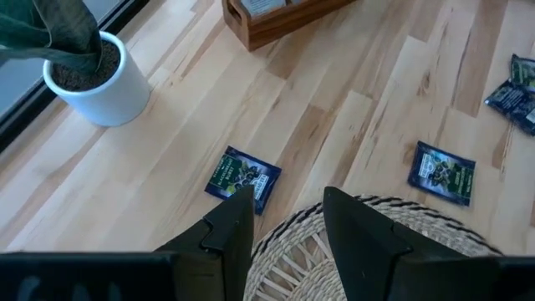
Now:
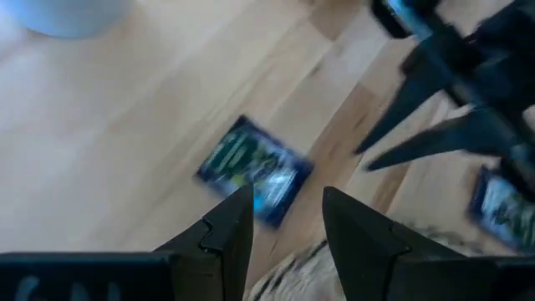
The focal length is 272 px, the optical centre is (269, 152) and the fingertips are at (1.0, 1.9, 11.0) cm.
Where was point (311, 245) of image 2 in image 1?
[284, 222]
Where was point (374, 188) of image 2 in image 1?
[329, 177]
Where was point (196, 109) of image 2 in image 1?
[199, 150]
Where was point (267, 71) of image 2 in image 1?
[242, 112]
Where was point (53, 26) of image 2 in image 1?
[108, 118]
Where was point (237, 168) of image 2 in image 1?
[230, 181]
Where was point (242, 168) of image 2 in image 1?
[233, 180]
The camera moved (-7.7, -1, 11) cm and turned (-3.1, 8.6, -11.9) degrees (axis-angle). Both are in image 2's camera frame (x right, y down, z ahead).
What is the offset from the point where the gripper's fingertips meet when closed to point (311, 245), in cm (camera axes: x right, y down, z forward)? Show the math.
Match in image 1: (284, 222)
Lens distortion: small
Corrected for the turn = (284, 222) rotated by (3.1, -8.6, 11.9) degrees = (230, 204)
Parallax in x = 230 - 311 = -81 px
Pixels from centre = 230 - 269 = -39 px
Depth = (focal length * move right - pixels from centre * move ahead) / parallax = (272 * (-7.7) - (-39) * 11) / (-81) = (-2094.4 - (-429)) / (-81) = -1665.4 / (-81) = 20.6 cm
Right of the camera = (x - centre x) * depth / focal length = (311 - 269) * 20.6 / 272 = 3.2 cm
Down from the camera = (y - centre y) * depth / focal length = (245 - 152) * 20.6 / 272 = 7.0 cm
Offset = (right, down, depth) - fingertips = (3.2, 7.0, 20.6) - (1.0, 1.9, 11.0) = (2.2, 5.1, 9.6) cm
If I closed now, would that point be between the fingertips? no
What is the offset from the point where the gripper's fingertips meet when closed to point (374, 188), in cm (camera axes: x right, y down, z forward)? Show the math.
Match in image 1: (329, 177)
Lens distortion: small
Corrected for the turn = (329, 177) rotated by (3.1, -8.6, 11.9) degrees = (283, 169)
Parallax in x = 283 - 374 = -91 px
Pixels from centre = 283 - 269 = 14 px
Depth = (focal length * move right - pixels from centre * move ahead) / parallax = (272 * (-7.7) - 14 * 11) / (-91) = (-2094.4 - 154) / (-91) = -2248.4 / (-91) = 24.7 cm
Right of the camera = (x - centre x) * depth / focal length = (374 - 269) * 24.7 / 272 = 9.5 cm
Down from the camera = (y - centre y) * depth / focal length = (188 - 152) * 24.7 / 272 = 3.3 cm
Offset = (right, down, depth) - fingertips = (9.5, 3.3, 24.7) - (1.0, 1.9, 11.0) = (8.5, 1.4, 13.7) cm
If I closed now, would that point be between the fingertips? no
